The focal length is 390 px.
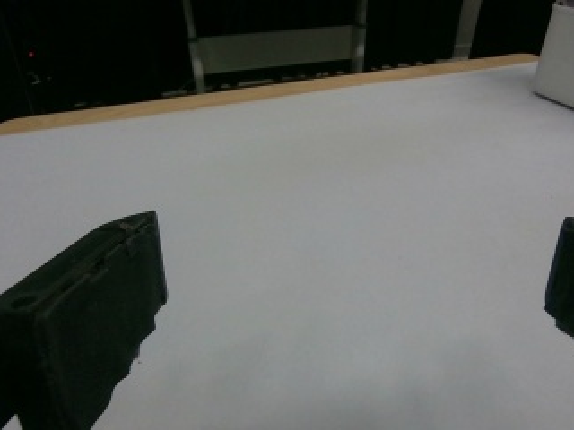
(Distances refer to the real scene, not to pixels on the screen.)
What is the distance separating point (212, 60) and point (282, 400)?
1718 mm

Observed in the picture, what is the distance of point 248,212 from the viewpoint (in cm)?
27.0

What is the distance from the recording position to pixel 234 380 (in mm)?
172

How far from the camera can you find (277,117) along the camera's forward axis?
1.306 feet

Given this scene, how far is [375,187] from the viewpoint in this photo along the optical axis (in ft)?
0.950

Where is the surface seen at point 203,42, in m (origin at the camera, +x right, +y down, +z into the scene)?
(-0.338, -0.710, 1.627)

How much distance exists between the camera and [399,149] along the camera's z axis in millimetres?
336

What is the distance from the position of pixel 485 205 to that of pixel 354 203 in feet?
0.308

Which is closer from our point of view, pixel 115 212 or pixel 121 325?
pixel 121 325

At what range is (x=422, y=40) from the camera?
237.4 cm

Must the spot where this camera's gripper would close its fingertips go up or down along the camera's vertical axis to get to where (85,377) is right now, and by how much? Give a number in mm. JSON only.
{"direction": "down", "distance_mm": 24}

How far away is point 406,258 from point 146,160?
8.85 inches

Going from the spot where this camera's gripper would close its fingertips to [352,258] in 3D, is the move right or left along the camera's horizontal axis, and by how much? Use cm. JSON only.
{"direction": "right", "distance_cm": 2.0}

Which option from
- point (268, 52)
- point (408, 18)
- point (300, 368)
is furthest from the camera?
point (408, 18)

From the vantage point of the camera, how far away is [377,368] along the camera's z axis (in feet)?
0.569

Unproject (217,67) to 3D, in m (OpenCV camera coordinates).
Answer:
(-0.294, -0.639, 1.709)

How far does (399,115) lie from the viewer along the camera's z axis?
0.395m

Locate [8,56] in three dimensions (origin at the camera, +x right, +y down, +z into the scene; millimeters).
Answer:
(-795, -455, 1181)

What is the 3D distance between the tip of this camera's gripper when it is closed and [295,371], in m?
0.095

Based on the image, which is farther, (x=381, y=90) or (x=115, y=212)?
(x=381, y=90)

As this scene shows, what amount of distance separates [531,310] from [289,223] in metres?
0.149

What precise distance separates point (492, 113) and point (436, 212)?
205 millimetres

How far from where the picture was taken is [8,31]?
3.807 ft

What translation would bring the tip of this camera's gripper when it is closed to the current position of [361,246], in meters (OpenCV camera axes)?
(0.027, 0.017, 0.128)

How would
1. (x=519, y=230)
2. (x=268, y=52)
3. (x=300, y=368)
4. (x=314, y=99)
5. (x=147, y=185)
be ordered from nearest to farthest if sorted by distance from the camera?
(x=300, y=368) < (x=519, y=230) < (x=147, y=185) < (x=314, y=99) < (x=268, y=52)

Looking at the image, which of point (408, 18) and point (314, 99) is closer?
point (314, 99)

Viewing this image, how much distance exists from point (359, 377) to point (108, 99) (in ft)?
6.167
